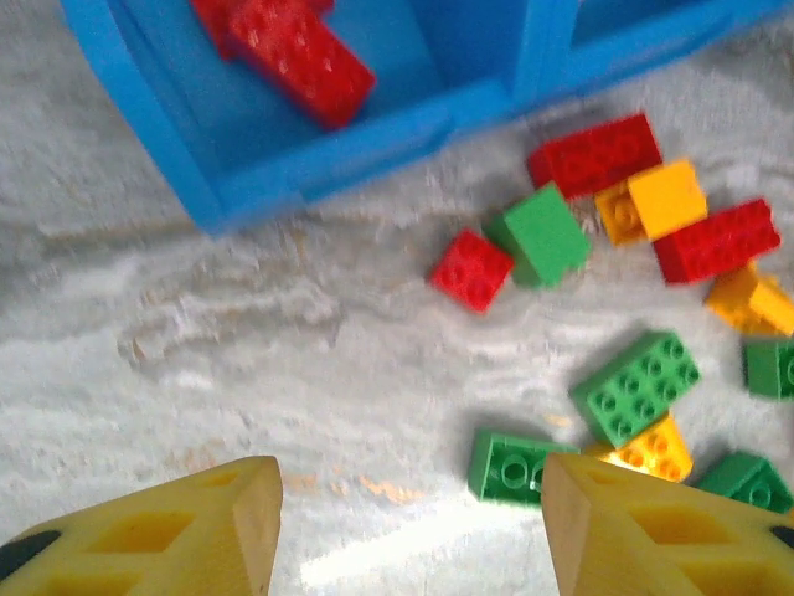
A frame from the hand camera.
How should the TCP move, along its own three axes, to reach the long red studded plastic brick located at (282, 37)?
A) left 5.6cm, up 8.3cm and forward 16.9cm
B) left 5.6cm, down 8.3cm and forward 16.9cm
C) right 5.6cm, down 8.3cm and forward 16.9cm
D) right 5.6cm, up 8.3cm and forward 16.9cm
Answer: A
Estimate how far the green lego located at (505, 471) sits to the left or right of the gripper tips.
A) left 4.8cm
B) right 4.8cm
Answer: B
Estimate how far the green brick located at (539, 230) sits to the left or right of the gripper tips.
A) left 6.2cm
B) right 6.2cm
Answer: B
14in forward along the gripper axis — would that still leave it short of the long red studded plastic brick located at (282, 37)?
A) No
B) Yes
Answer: A
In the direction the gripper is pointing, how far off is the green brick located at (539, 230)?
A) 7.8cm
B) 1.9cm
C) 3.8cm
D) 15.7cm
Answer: D
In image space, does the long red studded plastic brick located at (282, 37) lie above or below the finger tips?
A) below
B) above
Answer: B
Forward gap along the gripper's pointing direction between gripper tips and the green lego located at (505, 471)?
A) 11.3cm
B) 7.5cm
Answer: A
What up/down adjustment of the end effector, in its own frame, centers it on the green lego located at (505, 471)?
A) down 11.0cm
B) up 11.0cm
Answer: A
